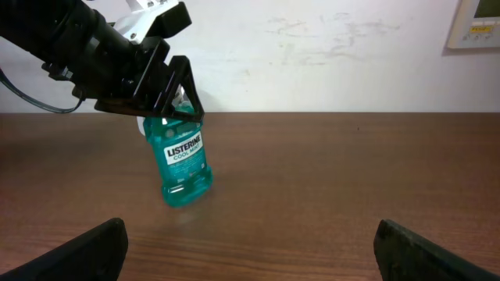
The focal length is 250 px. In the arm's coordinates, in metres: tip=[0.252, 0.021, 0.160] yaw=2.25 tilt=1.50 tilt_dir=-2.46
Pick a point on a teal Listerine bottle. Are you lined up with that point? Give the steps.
Teal Listerine bottle: at (174, 136)
Where the gripper would land if lowered straight down: below the image
Gap right in the image ~ -0.097 m
Gap up in the image ~ 0.214 m
Image right, in the arm's axes = (cos(yaw), sin(yaw)) = (cos(2.25), sin(2.25)) = (-0.628, 0.778)
Image up, in the arm's axes = (-sin(yaw), cos(yaw)) = (-0.778, -0.628)
Move = gap right * image right + gap up * image up = -0.097 * (-0.628, 0.778) + 0.214 * (-0.778, -0.628) = (-0.106, -0.210) m
New position = tip + move = (0.252, 0.021) + (-0.106, -0.210) = (0.146, -0.189) m
Length of the move = sqrt((-0.106)**2 + (-0.210)**2) = 0.235 m
Lined up (within 0.02 m)? 0.235 >= 0.02, so no
